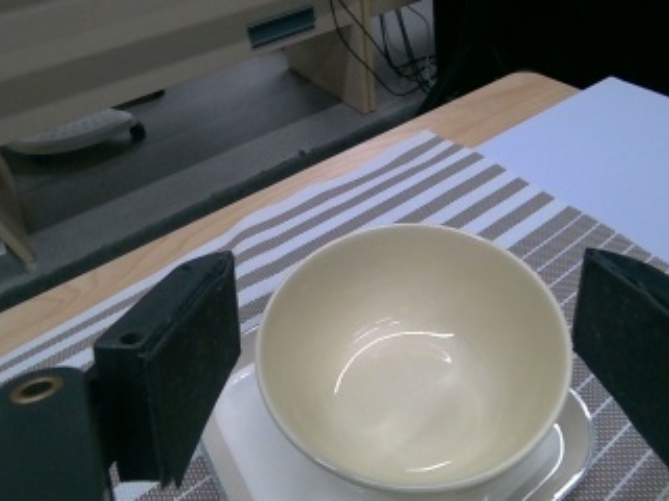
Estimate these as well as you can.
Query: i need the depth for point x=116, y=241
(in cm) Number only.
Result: 131.0
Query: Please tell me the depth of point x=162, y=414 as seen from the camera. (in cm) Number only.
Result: 6.9
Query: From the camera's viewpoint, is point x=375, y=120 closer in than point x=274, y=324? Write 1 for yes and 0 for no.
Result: 0
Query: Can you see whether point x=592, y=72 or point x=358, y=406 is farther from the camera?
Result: point x=592, y=72
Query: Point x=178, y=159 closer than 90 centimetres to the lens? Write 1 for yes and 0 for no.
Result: 0
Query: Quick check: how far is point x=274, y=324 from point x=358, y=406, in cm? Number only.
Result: 6.9
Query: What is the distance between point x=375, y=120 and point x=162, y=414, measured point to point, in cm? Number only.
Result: 162.8
